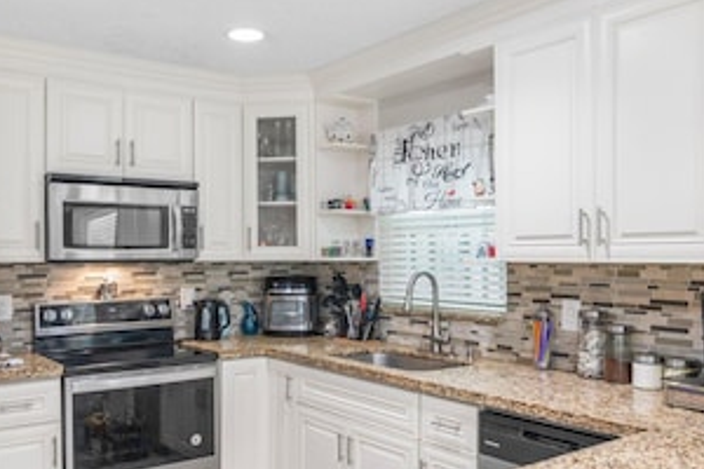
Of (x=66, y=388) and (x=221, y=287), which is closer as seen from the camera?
(x=66, y=388)

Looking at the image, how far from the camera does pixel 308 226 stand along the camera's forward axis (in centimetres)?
387

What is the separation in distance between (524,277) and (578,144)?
80 cm

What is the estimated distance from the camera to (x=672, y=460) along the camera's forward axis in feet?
5.13

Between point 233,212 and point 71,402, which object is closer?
point 71,402

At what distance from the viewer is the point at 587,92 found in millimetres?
2470

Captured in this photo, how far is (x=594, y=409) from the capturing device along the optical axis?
2107 mm

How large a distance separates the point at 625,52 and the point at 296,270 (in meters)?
2.44

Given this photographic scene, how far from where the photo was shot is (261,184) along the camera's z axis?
3.90m

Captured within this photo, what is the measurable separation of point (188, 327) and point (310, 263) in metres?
0.81

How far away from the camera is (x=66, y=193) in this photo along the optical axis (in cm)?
328

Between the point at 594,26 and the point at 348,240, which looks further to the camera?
the point at 348,240

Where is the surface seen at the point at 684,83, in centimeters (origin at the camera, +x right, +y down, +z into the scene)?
(102, -46, 220)

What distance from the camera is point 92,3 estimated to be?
275 cm

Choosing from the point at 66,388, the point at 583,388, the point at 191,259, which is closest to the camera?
the point at 583,388

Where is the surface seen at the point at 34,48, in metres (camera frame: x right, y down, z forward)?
(-1.45, -0.84, 3.24)

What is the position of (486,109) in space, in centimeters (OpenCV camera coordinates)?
(56, -52, 296)

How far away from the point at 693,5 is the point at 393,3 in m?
1.10

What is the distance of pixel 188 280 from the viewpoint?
12.9 ft

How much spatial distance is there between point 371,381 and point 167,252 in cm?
132

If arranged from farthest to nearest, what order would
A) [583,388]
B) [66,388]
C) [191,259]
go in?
[191,259]
[66,388]
[583,388]

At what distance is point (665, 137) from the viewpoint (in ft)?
7.37

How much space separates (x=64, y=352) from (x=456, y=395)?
2030 millimetres
